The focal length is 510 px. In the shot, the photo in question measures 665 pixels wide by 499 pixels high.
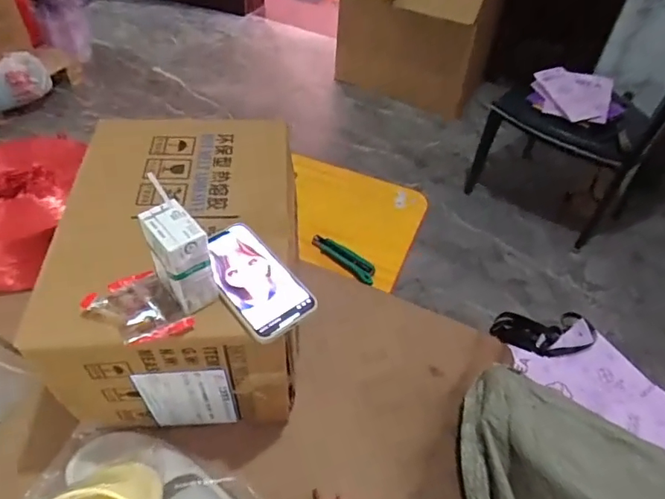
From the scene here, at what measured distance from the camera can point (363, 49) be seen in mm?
2058

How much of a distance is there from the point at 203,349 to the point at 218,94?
6.449ft

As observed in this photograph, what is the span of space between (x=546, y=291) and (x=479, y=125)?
2.177ft

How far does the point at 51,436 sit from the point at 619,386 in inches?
35.51

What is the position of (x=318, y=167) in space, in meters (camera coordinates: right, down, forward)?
(-0.031, -0.182, 1.130)

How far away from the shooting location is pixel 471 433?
27.05 inches

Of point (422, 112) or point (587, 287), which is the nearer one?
point (587, 287)

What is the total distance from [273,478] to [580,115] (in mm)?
1359

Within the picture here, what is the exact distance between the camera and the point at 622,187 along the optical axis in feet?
5.028

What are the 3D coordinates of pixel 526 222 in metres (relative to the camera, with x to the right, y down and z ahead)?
(0.670, -0.094, 1.741)

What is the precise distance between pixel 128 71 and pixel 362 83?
1023 mm

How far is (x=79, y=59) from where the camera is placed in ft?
7.032

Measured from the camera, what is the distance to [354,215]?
1030 mm

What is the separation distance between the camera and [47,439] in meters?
0.677

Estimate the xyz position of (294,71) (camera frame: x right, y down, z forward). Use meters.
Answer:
(-0.167, -0.783, 2.262)

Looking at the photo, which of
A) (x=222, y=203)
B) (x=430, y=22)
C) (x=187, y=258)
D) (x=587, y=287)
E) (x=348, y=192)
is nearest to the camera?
(x=187, y=258)

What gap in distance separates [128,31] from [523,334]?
230.6 centimetres

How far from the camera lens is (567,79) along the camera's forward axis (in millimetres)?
1515

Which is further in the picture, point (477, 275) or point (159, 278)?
point (477, 275)

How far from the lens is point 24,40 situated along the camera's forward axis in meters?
1.963

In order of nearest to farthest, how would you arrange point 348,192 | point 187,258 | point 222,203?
point 187,258 < point 222,203 < point 348,192

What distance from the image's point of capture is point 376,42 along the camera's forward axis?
78.68 inches

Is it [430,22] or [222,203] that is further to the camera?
[430,22]
